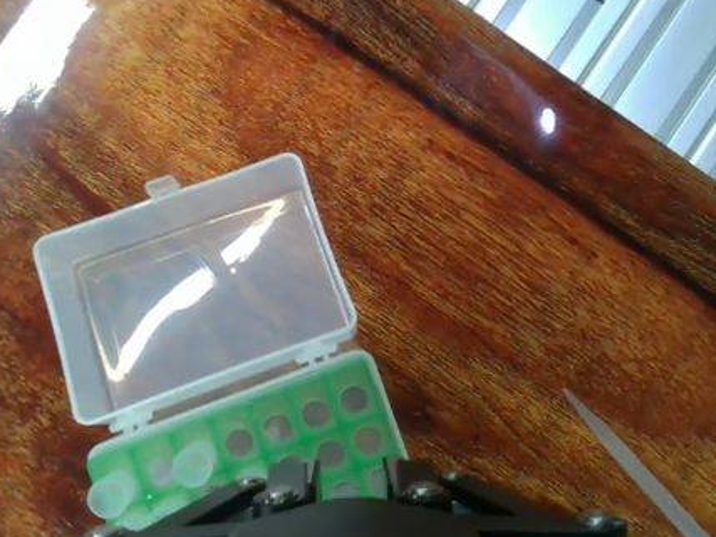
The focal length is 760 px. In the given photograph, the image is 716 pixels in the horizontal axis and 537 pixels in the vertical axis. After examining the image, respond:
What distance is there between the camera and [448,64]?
45.4 centimetres

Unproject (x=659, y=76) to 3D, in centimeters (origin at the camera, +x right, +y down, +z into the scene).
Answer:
(18.3, -11.7, 45.9)

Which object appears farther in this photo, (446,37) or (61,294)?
(446,37)

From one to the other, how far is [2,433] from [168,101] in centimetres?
21.6

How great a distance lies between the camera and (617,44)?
459mm

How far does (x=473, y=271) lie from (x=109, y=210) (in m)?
0.218

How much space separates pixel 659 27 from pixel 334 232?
9.21 inches

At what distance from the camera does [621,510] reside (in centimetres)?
45.2

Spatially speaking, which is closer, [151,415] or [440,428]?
[151,415]

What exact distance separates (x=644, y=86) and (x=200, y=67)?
268 mm

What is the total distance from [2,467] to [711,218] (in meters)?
0.444

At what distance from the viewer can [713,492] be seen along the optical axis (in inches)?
17.85

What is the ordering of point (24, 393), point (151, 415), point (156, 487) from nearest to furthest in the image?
point (156, 487) < point (151, 415) < point (24, 393)

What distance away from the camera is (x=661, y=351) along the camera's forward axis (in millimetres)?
454

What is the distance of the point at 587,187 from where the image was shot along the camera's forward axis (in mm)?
455

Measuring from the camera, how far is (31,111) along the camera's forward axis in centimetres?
44.7

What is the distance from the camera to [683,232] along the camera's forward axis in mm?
456

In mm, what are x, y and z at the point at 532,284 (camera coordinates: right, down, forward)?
(104, 10, 453)

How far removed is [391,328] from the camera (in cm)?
45.1

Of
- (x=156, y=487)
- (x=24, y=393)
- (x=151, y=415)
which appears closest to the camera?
(x=156, y=487)

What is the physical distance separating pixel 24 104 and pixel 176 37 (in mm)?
97

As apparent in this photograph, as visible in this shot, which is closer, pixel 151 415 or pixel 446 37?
pixel 151 415

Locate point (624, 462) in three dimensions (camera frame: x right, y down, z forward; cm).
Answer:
(15.8, 11.5, 44.9)
